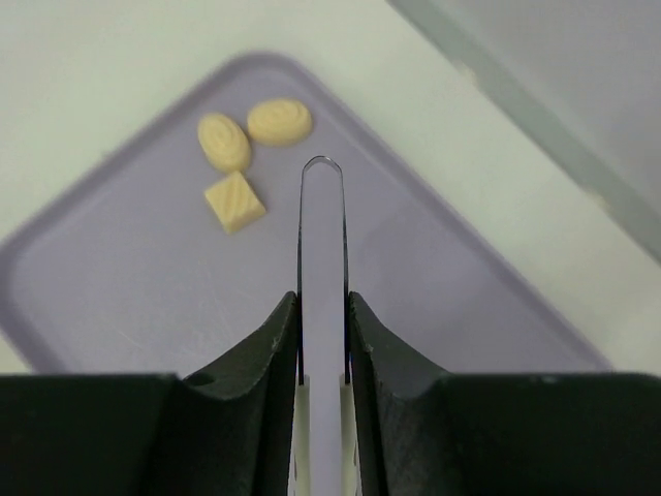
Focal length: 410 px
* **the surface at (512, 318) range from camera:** 9 in
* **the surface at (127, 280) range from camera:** 9 in
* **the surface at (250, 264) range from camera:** 9 in
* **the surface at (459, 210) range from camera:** 10 in
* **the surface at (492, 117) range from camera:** 10 in
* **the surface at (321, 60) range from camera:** 10 in
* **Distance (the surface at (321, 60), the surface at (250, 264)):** 5 in
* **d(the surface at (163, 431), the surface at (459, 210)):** 9 in
